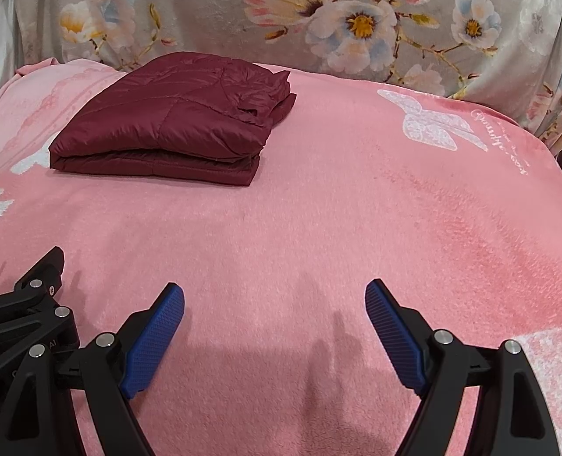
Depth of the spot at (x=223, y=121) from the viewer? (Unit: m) 0.213 m.
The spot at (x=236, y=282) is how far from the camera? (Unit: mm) 163 mm.
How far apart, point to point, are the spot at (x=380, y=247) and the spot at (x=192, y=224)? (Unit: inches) 5.7 in.
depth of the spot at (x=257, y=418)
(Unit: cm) 10.5 cm.
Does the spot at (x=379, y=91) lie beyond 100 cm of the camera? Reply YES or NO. NO.
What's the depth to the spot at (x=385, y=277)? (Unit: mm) 176 mm.
